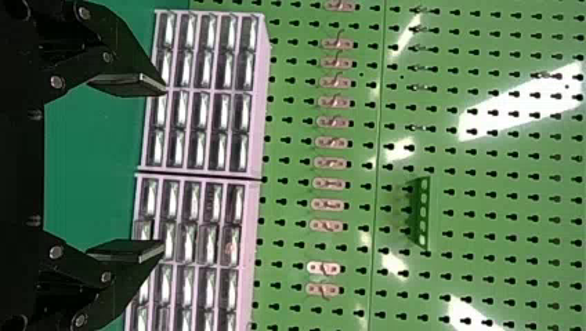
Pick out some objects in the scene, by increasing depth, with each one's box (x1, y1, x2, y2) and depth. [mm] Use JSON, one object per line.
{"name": "silver metal part", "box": [305, 283, 340, 299], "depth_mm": 683}
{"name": "silver metal part", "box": [307, 261, 341, 276], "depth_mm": 690}
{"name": "silver metal part", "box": [310, 219, 344, 233], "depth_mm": 694}
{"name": "silver metal part", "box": [311, 199, 344, 212], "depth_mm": 699}
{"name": "silver metal part", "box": [312, 178, 347, 190], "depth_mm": 700}
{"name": "silver metal part", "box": [314, 157, 348, 170], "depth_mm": 704}
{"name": "silver metal part", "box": [315, 137, 350, 149], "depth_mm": 710}
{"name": "silver metal part", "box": [316, 116, 350, 128], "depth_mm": 713}
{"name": "silver metal part", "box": [318, 94, 351, 109], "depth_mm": 715}
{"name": "silver metal part", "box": [319, 74, 352, 90], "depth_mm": 719}
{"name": "silver metal part", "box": [321, 57, 354, 69], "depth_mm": 721}
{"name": "silver metal part", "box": [322, 39, 354, 50], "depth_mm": 725}

